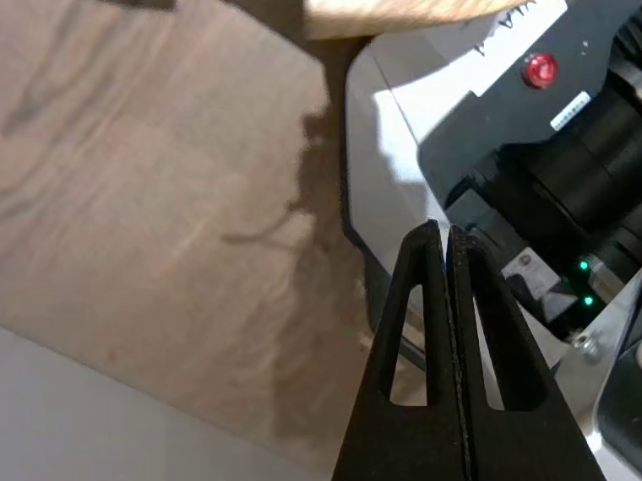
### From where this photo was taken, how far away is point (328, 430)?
approx. 97.6cm

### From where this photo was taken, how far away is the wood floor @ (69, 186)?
approx. 75.1cm

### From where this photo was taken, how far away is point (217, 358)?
approx. 89.6cm

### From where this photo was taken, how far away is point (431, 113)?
approx. 49.1cm

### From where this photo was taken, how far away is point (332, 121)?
approx. 72.0cm

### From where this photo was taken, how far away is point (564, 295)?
approx. 59.6cm

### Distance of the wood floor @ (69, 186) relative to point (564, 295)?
approx. 63.1cm

